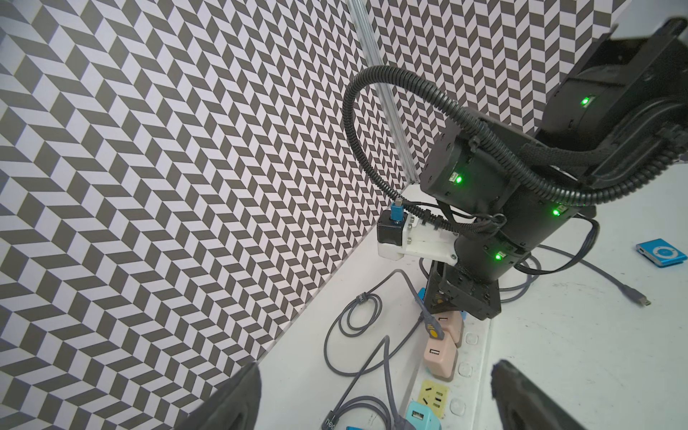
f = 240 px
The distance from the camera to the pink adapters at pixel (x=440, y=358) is 29.7 cm.
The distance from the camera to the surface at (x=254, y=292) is 50.3 cm.
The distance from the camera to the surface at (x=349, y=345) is 43.9 cm.
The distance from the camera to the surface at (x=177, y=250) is 40.7 cm.
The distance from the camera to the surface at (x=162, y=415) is 40.4 cm.
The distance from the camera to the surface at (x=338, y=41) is 60.4 cm.
